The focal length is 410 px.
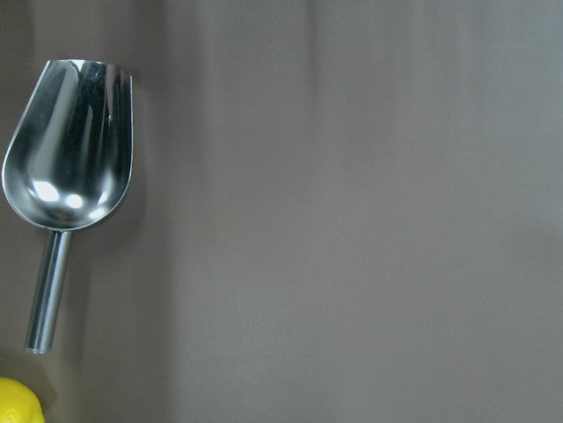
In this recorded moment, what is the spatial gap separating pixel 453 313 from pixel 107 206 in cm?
32.8

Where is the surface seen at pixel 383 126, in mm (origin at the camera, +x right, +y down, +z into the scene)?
(93, -77, 375)

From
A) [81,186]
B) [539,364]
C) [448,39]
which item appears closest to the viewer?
[81,186]

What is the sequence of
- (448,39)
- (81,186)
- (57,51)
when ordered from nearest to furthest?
1. (81,186)
2. (57,51)
3. (448,39)

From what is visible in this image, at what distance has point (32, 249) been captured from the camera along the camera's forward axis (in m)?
0.359

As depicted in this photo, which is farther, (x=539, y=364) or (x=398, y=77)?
(x=539, y=364)

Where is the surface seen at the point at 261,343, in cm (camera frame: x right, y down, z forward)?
(-1.9, 12.4, 37.9)

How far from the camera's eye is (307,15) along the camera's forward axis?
0.364m

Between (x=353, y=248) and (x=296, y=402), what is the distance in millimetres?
155

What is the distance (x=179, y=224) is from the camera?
1.205ft

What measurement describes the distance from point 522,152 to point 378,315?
0.677 feet

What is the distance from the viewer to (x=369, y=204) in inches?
14.88

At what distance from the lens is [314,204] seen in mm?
374

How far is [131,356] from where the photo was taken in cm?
37.1

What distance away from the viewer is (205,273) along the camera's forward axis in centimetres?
37.1

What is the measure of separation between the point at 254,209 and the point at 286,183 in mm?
37

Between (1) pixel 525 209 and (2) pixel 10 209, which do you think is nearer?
(2) pixel 10 209

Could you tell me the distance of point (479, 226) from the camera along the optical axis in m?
0.386

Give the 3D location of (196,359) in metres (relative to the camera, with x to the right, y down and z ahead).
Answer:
(-0.079, 0.137, 0.375)

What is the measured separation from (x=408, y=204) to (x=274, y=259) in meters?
0.136

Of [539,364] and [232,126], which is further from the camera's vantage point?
[539,364]

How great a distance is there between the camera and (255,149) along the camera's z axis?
0.368 metres

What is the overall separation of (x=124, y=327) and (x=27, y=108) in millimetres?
202
